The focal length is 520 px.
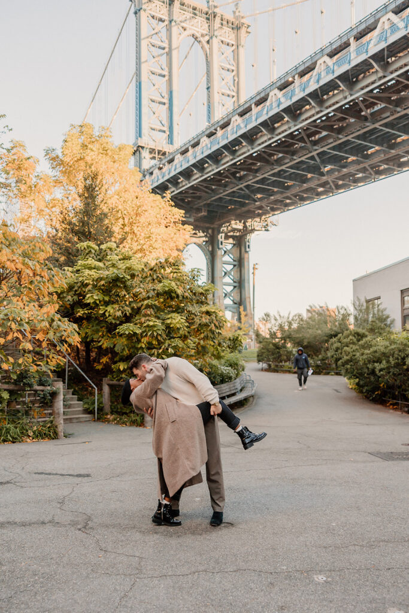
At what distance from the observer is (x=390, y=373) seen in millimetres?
13570

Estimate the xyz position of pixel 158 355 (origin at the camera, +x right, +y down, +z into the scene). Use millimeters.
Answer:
(-999, 1085, 11445)

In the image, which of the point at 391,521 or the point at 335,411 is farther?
the point at 335,411

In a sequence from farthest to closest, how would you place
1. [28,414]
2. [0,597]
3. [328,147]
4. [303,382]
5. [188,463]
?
[328,147], [303,382], [28,414], [188,463], [0,597]

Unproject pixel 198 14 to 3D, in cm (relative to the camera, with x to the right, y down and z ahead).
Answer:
(-73, -3581, 6394)

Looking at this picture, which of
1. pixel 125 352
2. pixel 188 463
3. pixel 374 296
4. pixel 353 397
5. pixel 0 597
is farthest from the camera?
pixel 374 296

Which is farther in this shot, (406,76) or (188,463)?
(406,76)

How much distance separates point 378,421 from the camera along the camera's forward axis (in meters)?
12.0

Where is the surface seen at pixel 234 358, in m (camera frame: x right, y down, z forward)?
(1.03, 1.78, 17.88)

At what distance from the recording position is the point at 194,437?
4.34 metres

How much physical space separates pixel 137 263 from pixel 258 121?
2897 centimetres

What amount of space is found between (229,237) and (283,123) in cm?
3168

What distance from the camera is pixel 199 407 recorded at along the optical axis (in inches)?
175

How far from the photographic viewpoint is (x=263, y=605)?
2977 millimetres

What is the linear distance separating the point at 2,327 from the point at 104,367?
738 cm

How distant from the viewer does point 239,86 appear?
2640 inches

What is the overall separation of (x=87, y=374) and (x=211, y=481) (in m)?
11.2

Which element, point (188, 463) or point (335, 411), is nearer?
point (188, 463)

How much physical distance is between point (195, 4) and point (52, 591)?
72130mm

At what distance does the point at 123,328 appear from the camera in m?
11.5

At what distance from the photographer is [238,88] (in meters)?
67.2

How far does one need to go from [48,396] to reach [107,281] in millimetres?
3509

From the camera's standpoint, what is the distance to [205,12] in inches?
2549
